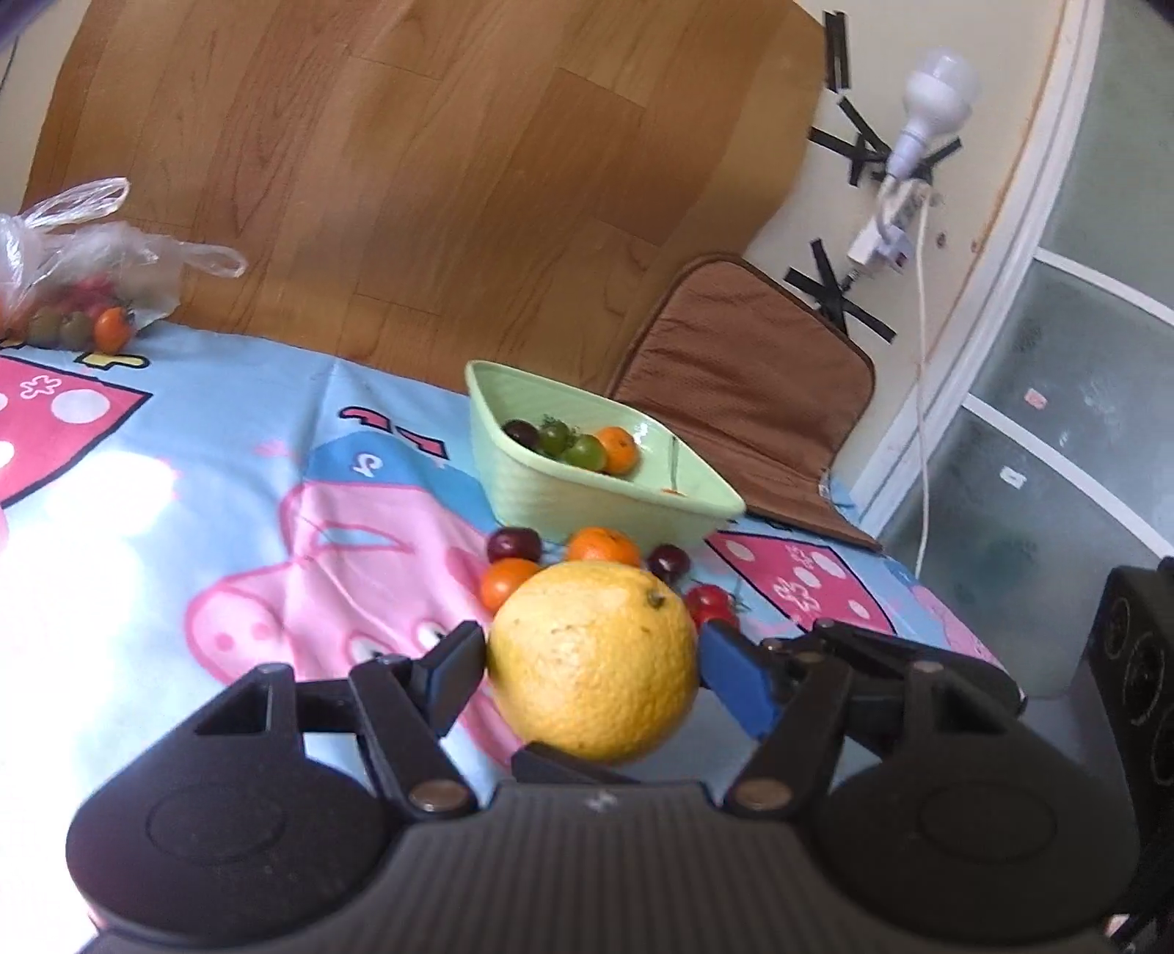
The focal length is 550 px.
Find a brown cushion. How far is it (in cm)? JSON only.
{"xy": [756, 382], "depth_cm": 62.4}
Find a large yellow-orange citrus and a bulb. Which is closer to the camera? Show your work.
Large yellow-orange citrus: at (593, 647), depth ≈ 12.7 cm
Bulb: at (943, 111), depth ≈ 36.5 cm
Comparison: 12.7 < 36.5
Closer: large yellow-orange citrus
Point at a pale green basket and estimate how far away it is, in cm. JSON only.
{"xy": [556, 498], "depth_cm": 28.9}
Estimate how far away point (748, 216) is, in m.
0.500
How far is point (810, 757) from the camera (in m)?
0.066
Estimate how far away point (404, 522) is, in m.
0.264
